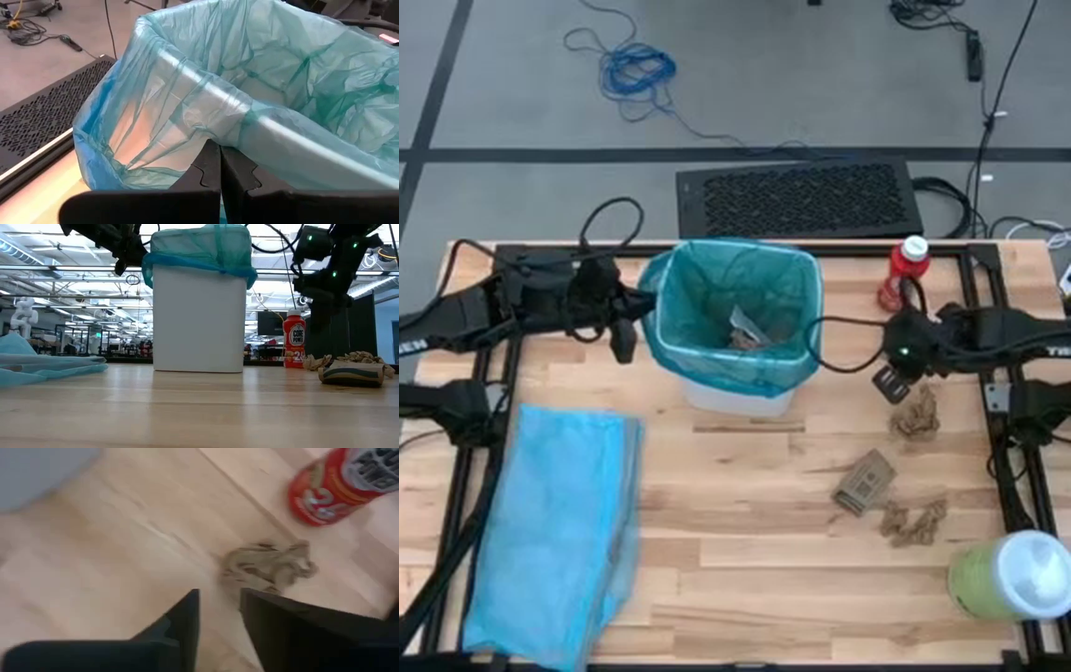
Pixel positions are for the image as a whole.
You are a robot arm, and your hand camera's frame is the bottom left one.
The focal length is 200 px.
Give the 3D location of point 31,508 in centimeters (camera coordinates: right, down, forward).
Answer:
(-16.1, -5.0, 19.0)

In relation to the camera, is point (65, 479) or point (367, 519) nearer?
point (65, 479)

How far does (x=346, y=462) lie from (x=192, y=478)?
0.435 ft

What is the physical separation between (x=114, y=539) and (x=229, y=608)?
0.131 meters

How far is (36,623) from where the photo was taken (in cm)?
17.9

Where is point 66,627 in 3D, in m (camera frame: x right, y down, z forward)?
(-0.122, 0.060, 0.182)

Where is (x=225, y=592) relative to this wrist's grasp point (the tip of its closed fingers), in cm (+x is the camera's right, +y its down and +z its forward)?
(1.4, 1.3, 9.2)

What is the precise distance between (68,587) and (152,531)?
0.094 m

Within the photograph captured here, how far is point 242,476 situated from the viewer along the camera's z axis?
0.216 metres

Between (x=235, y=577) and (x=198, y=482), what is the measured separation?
0.105m

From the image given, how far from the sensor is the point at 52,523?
0.191 metres

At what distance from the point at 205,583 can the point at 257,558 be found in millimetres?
58

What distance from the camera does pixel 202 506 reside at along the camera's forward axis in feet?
0.682

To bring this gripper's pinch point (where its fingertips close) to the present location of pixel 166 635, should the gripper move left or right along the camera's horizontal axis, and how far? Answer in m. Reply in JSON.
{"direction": "left", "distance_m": 0.021}

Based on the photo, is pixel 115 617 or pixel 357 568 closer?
pixel 115 617

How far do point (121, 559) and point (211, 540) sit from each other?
0.294 ft

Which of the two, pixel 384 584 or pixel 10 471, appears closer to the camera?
pixel 10 471

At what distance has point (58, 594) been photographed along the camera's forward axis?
0.605 feet

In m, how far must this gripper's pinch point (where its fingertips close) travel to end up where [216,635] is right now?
0.102

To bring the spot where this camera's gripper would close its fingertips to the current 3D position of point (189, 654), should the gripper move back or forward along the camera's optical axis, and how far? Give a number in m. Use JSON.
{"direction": "back", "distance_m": 0.030}

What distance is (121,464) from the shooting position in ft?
0.668

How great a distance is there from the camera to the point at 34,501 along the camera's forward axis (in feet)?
0.627

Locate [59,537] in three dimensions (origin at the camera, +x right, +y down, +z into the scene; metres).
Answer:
(-0.134, -0.023, 0.190)

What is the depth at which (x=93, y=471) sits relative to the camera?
0.200 metres

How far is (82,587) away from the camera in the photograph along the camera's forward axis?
18.7 cm
